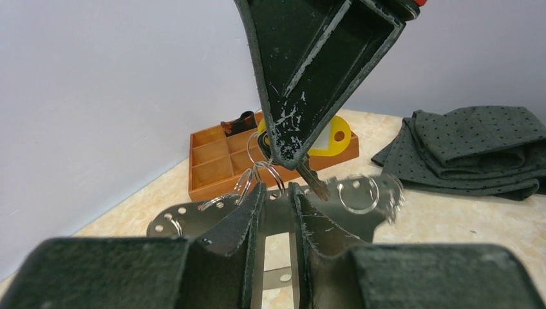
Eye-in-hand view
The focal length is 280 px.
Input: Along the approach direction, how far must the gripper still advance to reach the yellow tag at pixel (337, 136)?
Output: Around 1.9 centimeters to go.
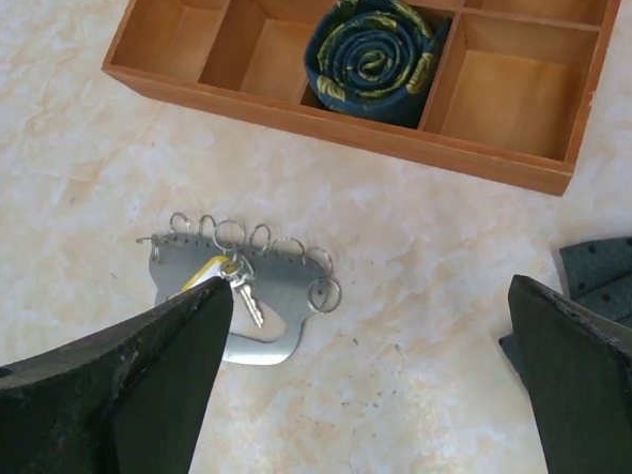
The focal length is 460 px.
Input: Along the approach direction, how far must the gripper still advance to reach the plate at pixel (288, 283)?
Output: Around 9.8 centimeters to go.
